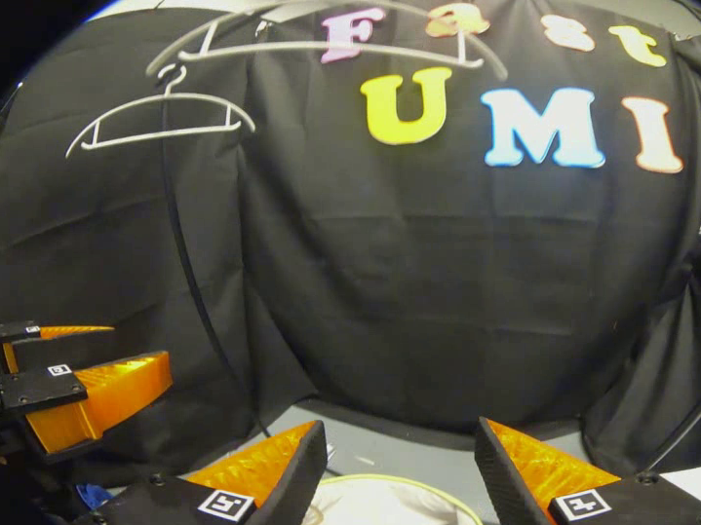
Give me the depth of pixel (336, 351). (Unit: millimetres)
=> About 1111 millimetres
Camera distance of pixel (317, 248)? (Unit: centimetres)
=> About 107.9 centimetres
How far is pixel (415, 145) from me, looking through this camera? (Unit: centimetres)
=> About 89.7 centimetres
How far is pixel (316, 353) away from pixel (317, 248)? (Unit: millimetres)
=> About 445 millimetres
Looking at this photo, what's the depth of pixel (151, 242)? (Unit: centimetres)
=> About 91.4 centimetres
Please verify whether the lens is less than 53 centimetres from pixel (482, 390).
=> Nope
